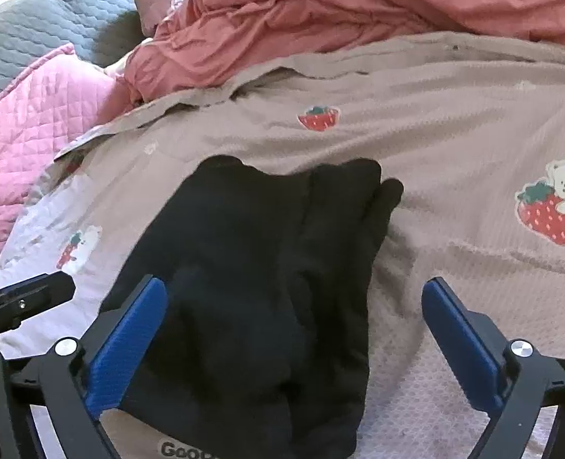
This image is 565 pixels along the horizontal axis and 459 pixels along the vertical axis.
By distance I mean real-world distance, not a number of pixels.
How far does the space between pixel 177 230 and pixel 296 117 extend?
0.786ft

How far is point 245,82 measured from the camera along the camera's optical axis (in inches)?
20.03

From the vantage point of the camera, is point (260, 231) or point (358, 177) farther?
point (260, 231)

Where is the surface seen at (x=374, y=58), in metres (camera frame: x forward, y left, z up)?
(0.425, -0.140, 0.259)

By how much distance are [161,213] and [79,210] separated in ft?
1.073

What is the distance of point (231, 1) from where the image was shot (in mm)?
512

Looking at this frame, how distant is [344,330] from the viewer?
16.2 centimetres

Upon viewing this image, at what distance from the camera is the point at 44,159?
634 millimetres

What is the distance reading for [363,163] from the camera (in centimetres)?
22.1

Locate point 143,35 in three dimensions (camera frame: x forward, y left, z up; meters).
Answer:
(1.045, 0.582, 0.773)

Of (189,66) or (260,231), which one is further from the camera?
(189,66)

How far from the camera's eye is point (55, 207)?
52.6 centimetres

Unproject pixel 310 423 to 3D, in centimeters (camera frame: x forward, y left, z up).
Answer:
(13.9, -1.3, -9.8)

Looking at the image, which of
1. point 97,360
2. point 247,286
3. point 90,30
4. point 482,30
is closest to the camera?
point 97,360

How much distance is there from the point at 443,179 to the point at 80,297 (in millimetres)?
418

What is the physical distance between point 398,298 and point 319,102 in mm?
310

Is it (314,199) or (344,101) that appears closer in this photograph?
(314,199)

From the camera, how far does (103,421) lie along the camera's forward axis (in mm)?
205

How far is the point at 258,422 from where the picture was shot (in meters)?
0.131

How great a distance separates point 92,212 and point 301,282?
431mm

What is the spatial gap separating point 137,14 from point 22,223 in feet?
3.286

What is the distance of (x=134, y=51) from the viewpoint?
2.281 ft

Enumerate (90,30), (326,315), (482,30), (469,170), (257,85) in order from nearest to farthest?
1. (326,315)
2. (469,170)
3. (482,30)
4. (257,85)
5. (90,30)
